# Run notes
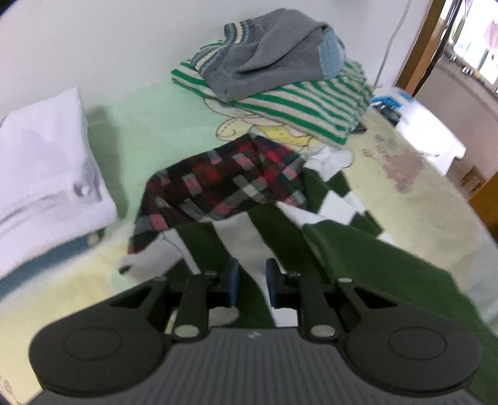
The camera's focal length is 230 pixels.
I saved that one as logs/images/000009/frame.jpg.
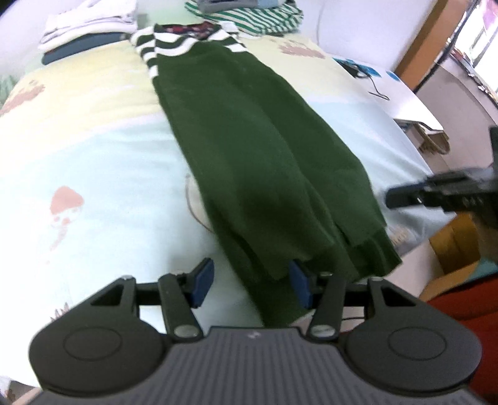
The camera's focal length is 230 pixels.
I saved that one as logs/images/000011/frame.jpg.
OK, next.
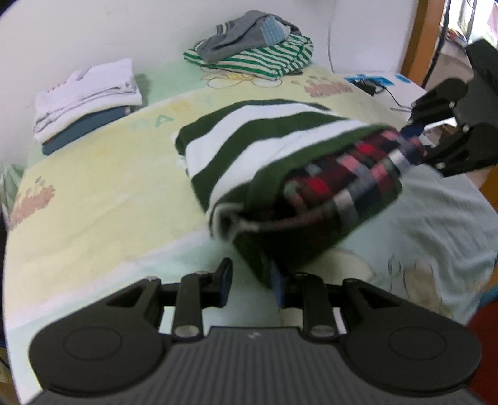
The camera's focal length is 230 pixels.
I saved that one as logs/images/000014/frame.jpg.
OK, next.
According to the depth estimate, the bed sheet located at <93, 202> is 0.257 m from the camera.
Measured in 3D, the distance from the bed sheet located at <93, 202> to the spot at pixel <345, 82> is 0.566 m.
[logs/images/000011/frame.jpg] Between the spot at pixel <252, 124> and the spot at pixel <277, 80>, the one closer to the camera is the spot at pixel <252, 124>.
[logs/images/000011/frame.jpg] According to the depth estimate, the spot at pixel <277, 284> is 0.176 m from the camera.
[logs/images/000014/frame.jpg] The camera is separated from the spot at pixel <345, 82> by 0.471 m.
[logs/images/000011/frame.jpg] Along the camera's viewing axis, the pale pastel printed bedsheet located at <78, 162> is 0.199 m out.
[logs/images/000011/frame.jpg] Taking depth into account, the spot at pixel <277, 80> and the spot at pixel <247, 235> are 0.236 m apart.
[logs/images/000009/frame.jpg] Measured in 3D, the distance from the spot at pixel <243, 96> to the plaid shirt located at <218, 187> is 0.142 m.
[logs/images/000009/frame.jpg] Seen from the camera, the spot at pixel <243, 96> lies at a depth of 0.286 m.
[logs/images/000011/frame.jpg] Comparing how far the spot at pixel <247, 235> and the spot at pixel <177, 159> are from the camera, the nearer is the spot at pixel <247, 235>.
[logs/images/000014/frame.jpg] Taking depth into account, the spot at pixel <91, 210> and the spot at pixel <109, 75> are 0.312 m apart.
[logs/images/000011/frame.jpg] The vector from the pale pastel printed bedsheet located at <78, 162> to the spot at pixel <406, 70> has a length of 1.628 m.
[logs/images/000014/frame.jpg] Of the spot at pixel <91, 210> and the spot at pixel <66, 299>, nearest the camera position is the spot at pixel <66, 299>.
